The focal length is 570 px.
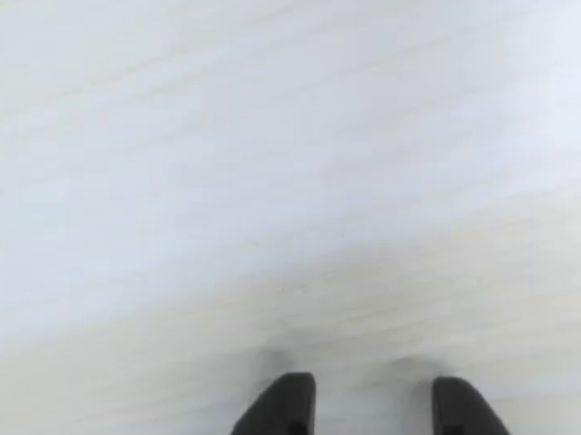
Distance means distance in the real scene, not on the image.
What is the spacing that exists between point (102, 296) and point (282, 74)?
2.77 inches

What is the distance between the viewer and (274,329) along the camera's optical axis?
0.14 m

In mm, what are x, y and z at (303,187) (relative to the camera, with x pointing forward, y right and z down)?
(133, 3, -7)

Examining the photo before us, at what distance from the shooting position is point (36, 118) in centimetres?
14.8

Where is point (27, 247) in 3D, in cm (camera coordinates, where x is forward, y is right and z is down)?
(14.8, -6.6, 0.8)

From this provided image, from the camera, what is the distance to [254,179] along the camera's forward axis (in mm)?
136

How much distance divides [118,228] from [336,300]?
2.23 inches

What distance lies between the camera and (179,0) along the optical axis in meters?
0.14

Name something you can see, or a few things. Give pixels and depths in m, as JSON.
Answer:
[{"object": "tabletop", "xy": [372, 89], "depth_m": 0.130}]

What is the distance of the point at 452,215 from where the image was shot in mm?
126

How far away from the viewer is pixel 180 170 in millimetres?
140

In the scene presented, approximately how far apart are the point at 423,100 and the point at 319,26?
0.03 meters

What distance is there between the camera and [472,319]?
12.5 cm

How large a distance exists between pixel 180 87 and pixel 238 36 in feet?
0.06

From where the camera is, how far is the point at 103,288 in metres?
0.14
